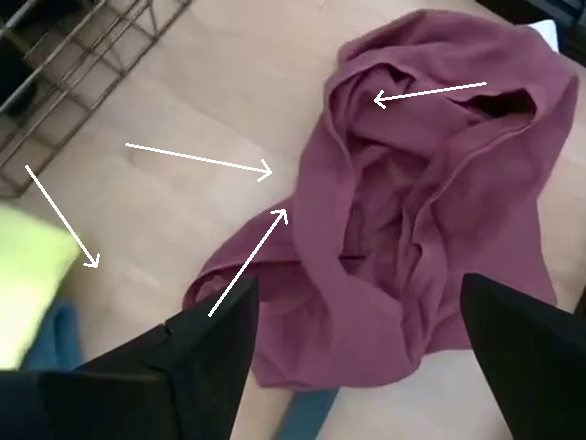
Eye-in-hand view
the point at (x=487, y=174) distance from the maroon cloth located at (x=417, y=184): 3.5 cm
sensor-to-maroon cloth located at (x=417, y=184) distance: 19.9 cm
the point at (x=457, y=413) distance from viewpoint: 21.2 cm
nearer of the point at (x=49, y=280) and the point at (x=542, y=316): The point at (x=542, y=316)
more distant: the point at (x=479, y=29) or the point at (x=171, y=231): The point at (x=171, y=231)
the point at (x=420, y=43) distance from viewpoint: 19.3 cm
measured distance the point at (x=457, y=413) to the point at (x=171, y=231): 19.0 cm
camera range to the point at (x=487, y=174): 17.7 cm
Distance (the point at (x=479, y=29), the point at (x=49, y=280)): 23.6 cm
